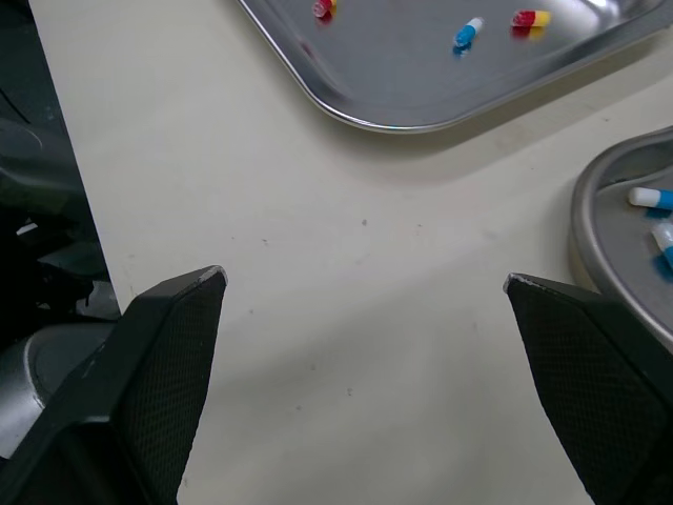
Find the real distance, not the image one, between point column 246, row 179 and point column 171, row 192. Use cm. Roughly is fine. 3 cm
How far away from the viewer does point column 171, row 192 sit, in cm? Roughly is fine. 18 cm
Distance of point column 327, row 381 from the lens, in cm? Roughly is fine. 14 cm
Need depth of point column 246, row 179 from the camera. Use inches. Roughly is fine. 7 in
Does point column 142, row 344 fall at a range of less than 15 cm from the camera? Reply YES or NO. YES
